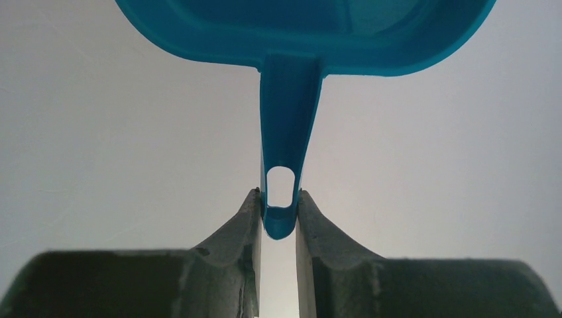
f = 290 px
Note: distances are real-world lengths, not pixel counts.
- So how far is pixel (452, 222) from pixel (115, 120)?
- roughly 33.2 cm
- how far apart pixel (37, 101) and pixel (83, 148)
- roughly 4.7 cm
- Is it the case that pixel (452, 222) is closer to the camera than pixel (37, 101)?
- no
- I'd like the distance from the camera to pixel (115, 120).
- roughly 23.3 cm
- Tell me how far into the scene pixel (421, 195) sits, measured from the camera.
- roughly 28.0 cm
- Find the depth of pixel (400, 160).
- roughly 26.7 cm
